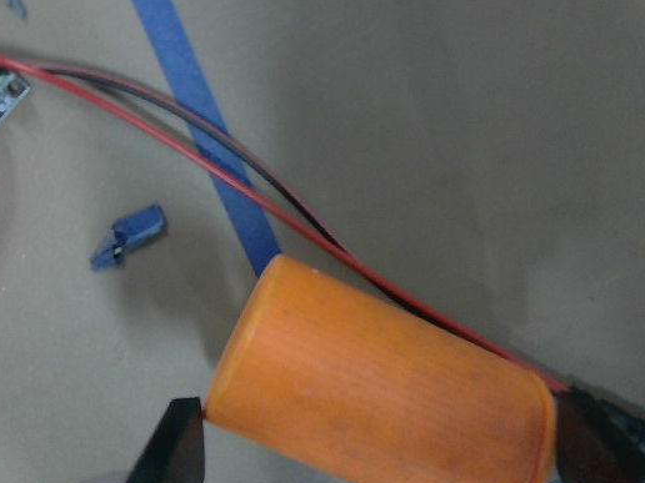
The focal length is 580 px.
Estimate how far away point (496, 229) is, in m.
0.172
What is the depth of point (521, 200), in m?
0.171
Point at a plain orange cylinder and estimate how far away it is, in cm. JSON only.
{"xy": [333, 378], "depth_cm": 12.8}
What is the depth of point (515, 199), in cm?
17.1
